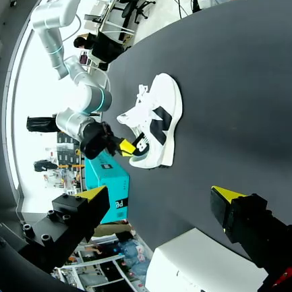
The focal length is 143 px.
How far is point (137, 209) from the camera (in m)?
0.600
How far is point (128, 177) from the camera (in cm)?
65.2
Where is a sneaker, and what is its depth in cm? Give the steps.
Position in the image: (156, 115)
Edge pixels: (121, 114), (176, 125)
Size in the image = sqrt((176 - 121)^2 + (125 - 114)^2) = 56 px
Real size: about 15.8 cm
Distance = focal length * real size / size in the image = 143 * 15.8 / 56 = 40.3 cm
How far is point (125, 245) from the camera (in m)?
1.966
